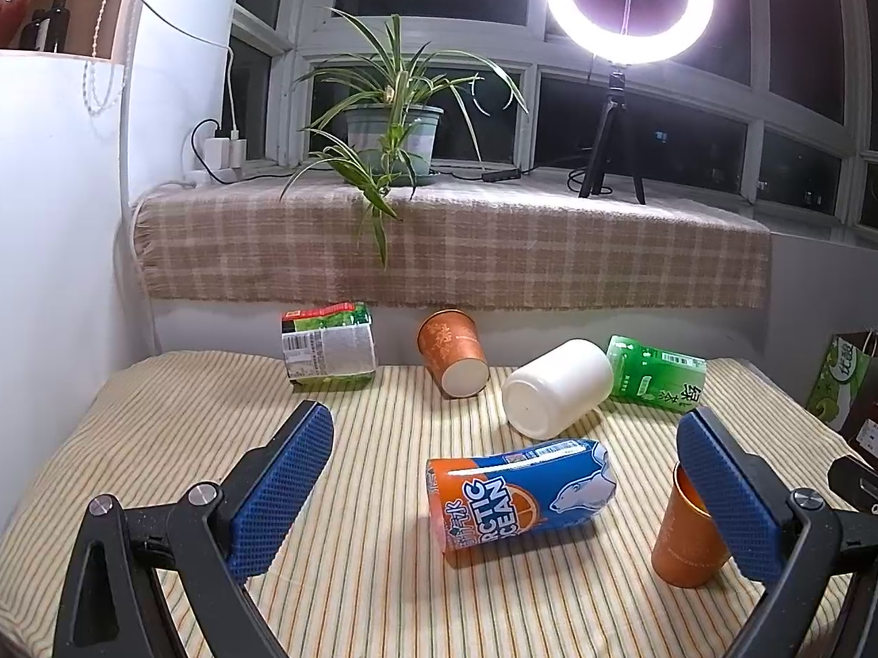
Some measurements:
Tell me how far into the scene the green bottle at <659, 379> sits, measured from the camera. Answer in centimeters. It's 41.8 cm away.
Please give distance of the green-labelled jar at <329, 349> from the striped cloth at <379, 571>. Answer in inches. About 9.2 in.
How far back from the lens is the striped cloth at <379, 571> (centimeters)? That's 22.0 cm.
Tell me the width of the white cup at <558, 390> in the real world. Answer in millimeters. 70 mm, roughly.
